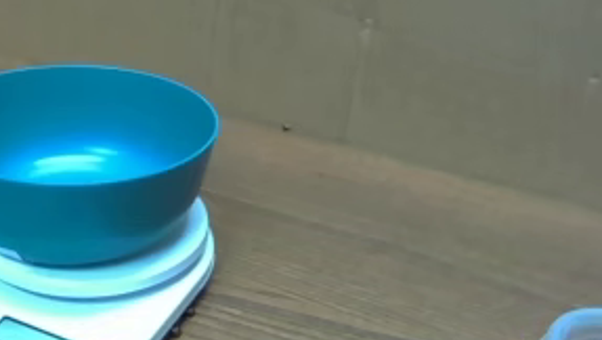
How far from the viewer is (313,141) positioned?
0.658 meters

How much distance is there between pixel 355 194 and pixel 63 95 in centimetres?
24.9

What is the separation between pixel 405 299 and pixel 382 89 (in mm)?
240

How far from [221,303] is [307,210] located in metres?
0.137

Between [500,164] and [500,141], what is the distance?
0.072ft

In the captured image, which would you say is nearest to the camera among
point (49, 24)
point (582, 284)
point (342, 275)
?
point (342, 275)

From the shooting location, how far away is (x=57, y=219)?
1.075ft

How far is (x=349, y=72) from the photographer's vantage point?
635 millimetres

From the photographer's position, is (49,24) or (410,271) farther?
(49,24)

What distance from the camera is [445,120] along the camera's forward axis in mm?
622

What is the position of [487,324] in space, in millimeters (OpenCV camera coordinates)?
(114, 95, 436)

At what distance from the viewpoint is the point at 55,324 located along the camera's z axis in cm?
34.5

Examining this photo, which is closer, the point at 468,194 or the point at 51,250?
the point at 51,250

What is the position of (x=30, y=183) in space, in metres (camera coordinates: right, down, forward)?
(-0.128, 0.006, 0.313)

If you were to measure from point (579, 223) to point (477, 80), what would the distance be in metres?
0.144

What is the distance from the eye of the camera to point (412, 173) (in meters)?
0.624

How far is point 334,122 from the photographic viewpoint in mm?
658

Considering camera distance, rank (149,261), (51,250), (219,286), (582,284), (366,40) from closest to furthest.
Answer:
(51,250), (149,261), (219,286), (582,284), (366,40)

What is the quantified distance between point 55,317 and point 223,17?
386mm

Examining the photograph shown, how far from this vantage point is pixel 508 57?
585mm

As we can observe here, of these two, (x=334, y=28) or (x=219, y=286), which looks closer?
(x=219, y=286)

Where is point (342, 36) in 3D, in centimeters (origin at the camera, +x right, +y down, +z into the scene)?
(3.7, -12.2, 62.4)

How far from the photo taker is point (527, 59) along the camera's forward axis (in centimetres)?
58.2
